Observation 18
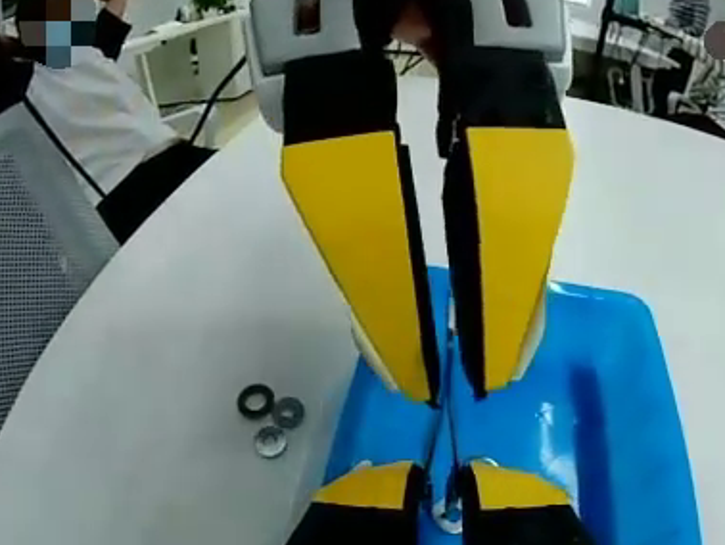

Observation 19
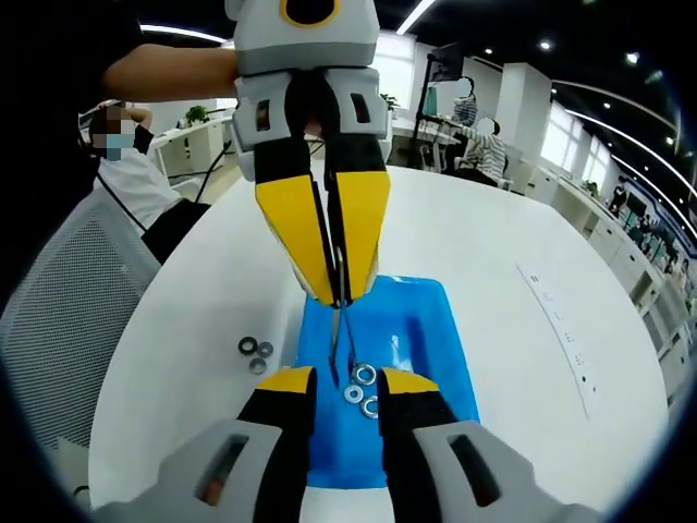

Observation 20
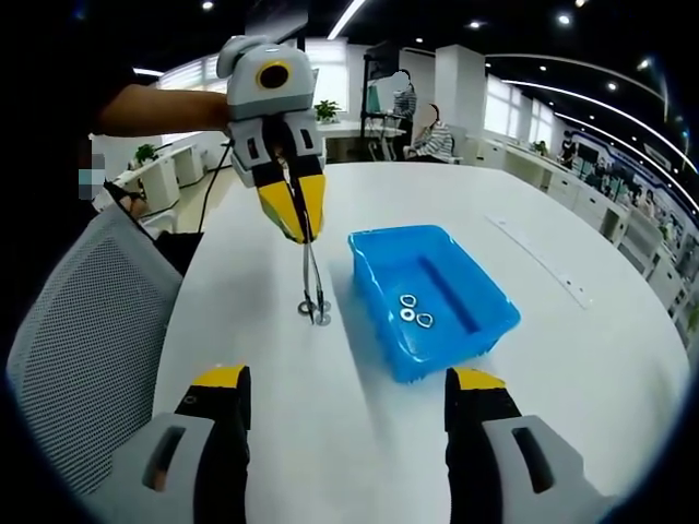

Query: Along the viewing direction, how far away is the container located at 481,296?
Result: 0.209 m.
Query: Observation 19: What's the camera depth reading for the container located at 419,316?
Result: 0.223 m.
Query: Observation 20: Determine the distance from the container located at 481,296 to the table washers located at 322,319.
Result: 0.165 m.
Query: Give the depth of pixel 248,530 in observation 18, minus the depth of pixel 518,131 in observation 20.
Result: -3.562 m.
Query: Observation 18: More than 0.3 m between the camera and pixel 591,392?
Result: No.
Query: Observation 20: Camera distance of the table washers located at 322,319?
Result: 0.230 m.
